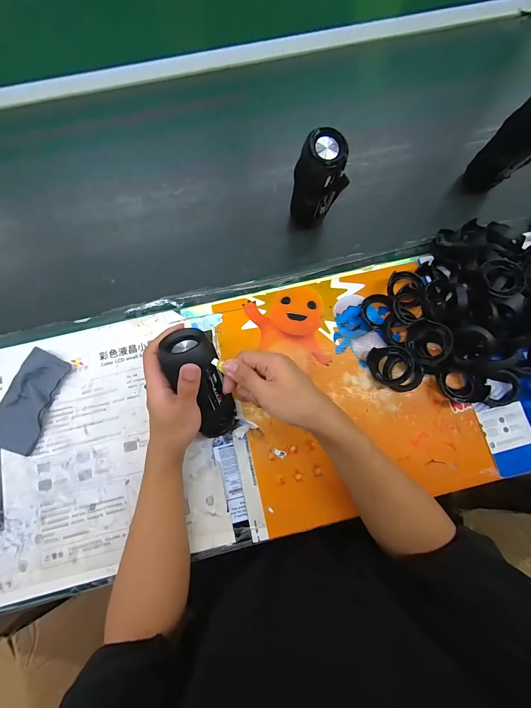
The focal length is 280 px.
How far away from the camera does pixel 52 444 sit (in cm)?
42.9

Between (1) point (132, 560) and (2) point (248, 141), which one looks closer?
(1) point (132, 560)

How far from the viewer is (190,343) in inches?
13.53

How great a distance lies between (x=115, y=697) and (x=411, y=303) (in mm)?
600

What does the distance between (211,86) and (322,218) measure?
1.287 ft

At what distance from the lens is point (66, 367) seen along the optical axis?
44.7 cm

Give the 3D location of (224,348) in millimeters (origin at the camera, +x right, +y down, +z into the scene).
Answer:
(-67, -9, 457)

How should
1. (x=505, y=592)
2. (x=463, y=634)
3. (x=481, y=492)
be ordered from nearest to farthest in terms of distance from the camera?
(x=463, y=634) → (x=505, y=592) → (x=481, y=492)

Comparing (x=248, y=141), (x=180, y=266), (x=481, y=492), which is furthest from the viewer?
(x=481, y=492)

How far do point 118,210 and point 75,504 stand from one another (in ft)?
1.65

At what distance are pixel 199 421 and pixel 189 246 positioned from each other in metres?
0.34

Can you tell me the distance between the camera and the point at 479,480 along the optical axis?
417 millimetres

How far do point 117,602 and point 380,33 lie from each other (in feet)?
3.63

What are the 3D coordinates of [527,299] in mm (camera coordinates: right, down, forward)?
(398, -83, 424)

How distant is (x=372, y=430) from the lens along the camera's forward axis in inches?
17.12

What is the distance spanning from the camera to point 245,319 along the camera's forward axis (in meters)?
0.47

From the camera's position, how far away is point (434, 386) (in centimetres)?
44.5

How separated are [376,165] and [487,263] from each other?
28.5 centimetres

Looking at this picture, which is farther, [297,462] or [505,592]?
[297,462]

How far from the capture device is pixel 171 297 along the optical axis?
1.545 feet

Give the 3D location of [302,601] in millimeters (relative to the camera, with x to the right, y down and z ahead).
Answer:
(42, 281, 316)

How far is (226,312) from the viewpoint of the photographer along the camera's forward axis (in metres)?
0.47

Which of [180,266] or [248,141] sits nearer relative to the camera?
[180,266]
